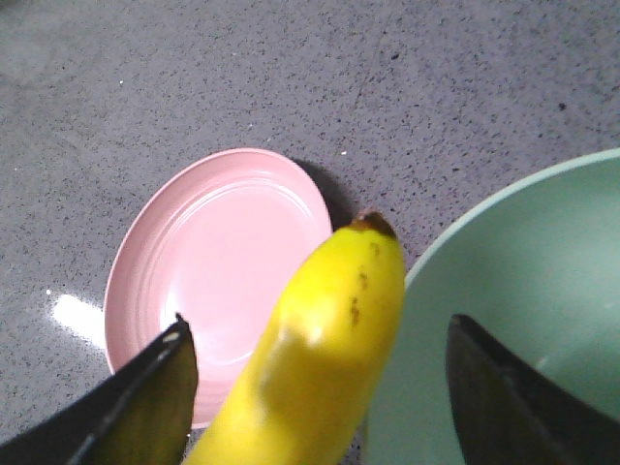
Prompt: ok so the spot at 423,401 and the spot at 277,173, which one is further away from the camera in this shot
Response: The spot at 277,173

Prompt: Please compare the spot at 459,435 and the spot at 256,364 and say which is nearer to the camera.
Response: The spot at 459,435

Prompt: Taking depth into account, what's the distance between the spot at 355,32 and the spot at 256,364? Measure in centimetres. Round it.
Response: 33cm

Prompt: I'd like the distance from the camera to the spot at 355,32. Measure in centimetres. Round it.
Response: 40cm

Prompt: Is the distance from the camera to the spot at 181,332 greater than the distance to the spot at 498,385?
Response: Yes

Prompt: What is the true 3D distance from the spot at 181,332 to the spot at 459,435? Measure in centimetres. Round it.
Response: 6cm

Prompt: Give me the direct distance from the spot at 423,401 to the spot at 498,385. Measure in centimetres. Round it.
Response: 12cm

